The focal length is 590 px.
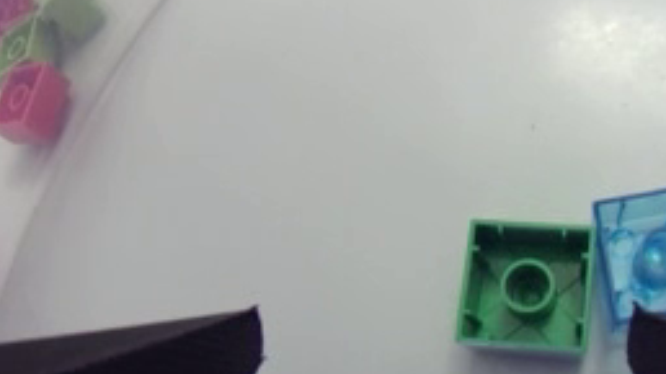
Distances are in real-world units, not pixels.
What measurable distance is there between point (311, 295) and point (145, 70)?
0.439 feet

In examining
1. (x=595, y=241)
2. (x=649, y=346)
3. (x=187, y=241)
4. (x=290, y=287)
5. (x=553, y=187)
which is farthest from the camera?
(x=187, y=241)

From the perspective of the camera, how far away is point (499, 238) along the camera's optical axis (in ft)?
0.479

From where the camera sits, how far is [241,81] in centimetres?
22.3

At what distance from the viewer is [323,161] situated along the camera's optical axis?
0.639 ft

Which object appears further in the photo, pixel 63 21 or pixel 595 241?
pixel 63 21

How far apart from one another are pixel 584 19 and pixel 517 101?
0.039 m

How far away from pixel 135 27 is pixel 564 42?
0.191 metres

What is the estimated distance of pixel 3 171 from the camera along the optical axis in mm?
224

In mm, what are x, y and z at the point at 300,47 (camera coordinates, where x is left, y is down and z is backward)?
(13, -53, -218)

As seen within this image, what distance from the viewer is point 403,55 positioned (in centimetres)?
19.9

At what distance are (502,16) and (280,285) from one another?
117 millimetres

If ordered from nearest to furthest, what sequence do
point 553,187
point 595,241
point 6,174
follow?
point 595,241, point 553,187, point 6,174

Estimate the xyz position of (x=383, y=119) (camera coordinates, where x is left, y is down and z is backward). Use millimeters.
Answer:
(-16, -22, -192)

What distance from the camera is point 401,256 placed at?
0.172m

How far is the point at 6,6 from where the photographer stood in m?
0.194

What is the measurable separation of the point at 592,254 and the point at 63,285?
0.200 metres

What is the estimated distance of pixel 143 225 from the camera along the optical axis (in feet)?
0.708

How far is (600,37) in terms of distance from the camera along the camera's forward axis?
0.173 meters

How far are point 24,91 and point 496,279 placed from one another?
197 millimetres

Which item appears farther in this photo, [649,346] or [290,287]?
[290,287]

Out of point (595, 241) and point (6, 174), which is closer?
point (595, 241)

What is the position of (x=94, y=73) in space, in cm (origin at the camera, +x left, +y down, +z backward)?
(11.1, -5.0, -25.0)
